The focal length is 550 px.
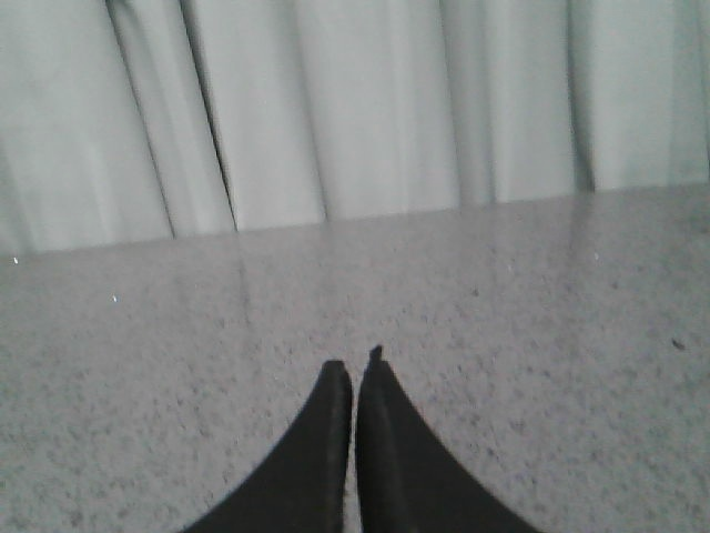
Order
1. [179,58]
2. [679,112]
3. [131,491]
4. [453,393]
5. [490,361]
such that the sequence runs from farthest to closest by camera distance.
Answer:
[679,112]
[179,58]
[490,361]
[453,393]
[131,491]

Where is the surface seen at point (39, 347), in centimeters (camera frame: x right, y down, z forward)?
(-23.5, 7.6, 41.1)

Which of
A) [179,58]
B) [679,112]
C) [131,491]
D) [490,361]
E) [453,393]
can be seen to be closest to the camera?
[131,491]

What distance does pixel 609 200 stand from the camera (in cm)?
58.7

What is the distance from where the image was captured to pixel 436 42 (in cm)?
55.6

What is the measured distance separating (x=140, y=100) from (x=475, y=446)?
0.483 metres

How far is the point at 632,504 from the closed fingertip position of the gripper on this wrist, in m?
0.160

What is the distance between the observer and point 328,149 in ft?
2.006

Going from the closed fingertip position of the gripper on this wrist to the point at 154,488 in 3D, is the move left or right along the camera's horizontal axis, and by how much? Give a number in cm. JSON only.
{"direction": "left", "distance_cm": 9.2}

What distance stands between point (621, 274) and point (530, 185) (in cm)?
21.7

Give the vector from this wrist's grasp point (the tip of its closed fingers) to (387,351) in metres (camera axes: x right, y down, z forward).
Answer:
(0.021, 0.034, 0.229)

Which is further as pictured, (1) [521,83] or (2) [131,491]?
(1) [521,83]

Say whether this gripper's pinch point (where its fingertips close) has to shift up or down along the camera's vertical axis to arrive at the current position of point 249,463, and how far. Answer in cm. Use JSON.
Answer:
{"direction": "down", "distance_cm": 7.1}

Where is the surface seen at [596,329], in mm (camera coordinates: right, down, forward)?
(150, 53, 344)

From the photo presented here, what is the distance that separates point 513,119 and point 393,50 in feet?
0.481

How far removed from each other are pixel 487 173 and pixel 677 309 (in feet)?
0.971

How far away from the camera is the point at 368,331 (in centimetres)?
37.4

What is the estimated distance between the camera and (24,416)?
0.323 metres

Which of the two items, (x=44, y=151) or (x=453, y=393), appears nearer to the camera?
(x=453, y=393)

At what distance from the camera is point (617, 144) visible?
1.991 ft

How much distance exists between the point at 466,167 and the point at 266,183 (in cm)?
22.6

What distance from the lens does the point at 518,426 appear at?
264 mm

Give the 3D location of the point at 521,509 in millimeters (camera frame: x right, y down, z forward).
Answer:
(66, 105, 218)

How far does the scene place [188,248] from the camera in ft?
1.973

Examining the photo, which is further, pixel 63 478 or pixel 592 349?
pixel 592 349

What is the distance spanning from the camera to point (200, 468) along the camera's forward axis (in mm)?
263

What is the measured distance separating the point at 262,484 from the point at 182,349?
0.332 m
